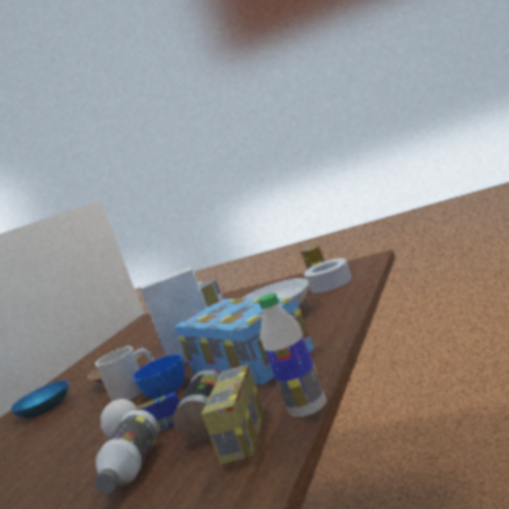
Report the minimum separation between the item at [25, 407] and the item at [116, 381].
around 15.8 cm
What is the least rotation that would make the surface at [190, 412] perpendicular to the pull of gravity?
around 90°
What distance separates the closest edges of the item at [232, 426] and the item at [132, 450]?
around 12.4 cm
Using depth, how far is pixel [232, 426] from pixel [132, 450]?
around 16.3 cm
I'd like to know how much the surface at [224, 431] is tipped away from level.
around 90°
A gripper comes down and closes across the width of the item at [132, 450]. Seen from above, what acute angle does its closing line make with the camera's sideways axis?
around 11°
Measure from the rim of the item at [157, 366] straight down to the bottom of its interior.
around 4.6 cm
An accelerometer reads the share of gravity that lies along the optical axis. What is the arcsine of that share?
around 9°
